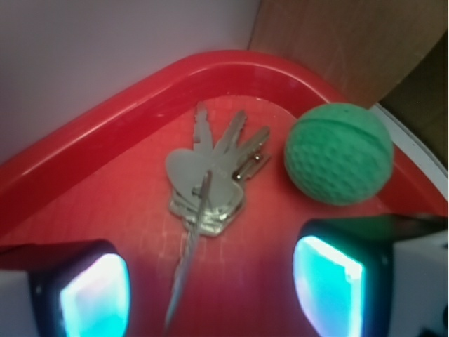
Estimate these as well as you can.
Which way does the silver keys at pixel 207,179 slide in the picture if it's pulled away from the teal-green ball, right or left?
left
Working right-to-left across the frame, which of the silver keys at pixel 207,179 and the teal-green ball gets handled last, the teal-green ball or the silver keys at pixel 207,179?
the silver keys
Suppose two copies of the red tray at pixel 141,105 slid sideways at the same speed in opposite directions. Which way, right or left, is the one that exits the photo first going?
left
